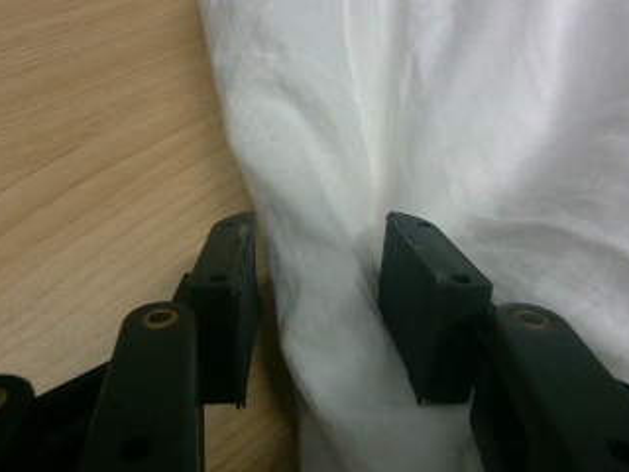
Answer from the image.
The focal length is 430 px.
Question: how far away is the white cloth near 327,295 from the camera in this shot
A. 97 mm
B. 191 mm
C. 25 mm
D. 49 mm
Answer: A

Question: Point 508,236 or point 386,93: which one is nearer the camera?
A. point 386,93
B. point 508,236
Answer: B

Question: Let me know the depth of point 576,213.
A. 125 mm
B. 77 mm
C. 205 mm
D. 47 mm
Answer: A

Question: What depth would a depth sensor at the camera report for point 173,156?
A. 89 mm
B. 213 mm
C. 138 mm
D. 58 mm
Answer: C

Question: distance camera point 193,177
A. 261 mm
B. 971 mm
C. 135 mm
D. 503 mm
Answer: C

Question: At what distance from the camera does point 26,44 appear?
A. 80 mm
B. 153 mm
Answer: B

